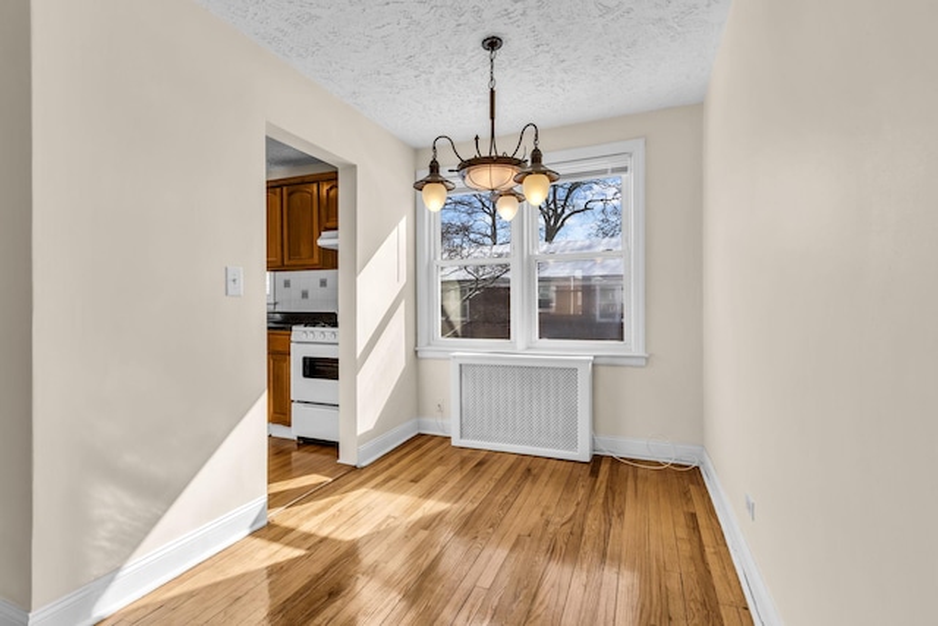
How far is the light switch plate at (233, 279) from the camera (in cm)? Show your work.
Edge pixels: (234, 266), (234, 297)
Real size ~ 14.9 cm
Size in pixels = 297 - 266 = 31 px
Focal length ~ 460 px
Distance = focal length * real size / size in pixels = 460 * 14.9 / 31 = 221.1 cm
